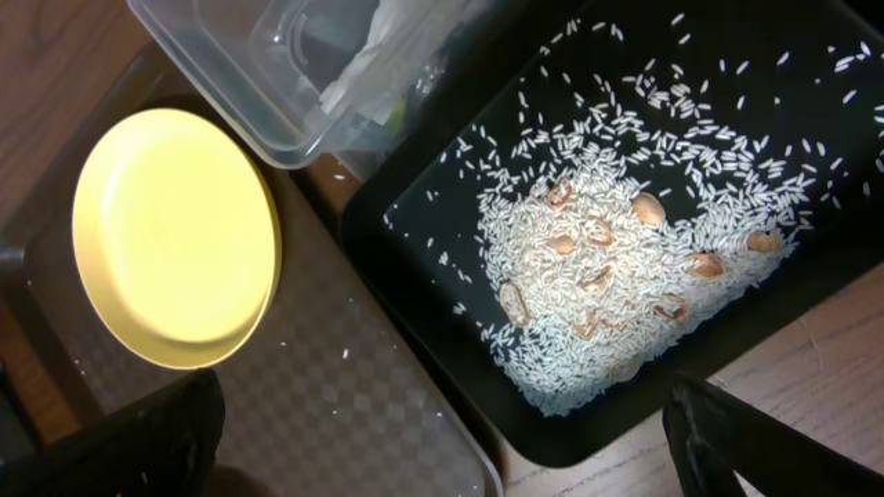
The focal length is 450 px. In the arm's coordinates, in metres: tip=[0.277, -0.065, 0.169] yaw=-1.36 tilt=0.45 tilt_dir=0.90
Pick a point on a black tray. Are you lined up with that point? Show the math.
Black tray: pixel (743, 29)
Where the gripper would land: (527, 280)
Gap right in the picture ≈ 0.103 m
Gap up in the picture ≈ 0.130 m
Picture right, in the arm's axes = (cos(yaw), sin(yaw)) = (cos(-1.36), sin(-1.36)) = (0.209, -0.978)
Picture up, in the arm's axes = (-sin(yaw), cos(yaw)) = (0.978, 0.209)
Move = gap right · picture right + gap up · picture up = 0.103 · (0.209, -0.978) + 0.130 · (0.978, 0.209) = (0.149, -0.074) m
Target = tip + move = (0.277, -0.065) + (0.149, -0.074) = (0.426, -0.139) m
Length of the move = √(0.149² + (-0.074)²) = 0.166 m
Lined up (within 0.02 m)? 0.166 ≥ 0.02, so no
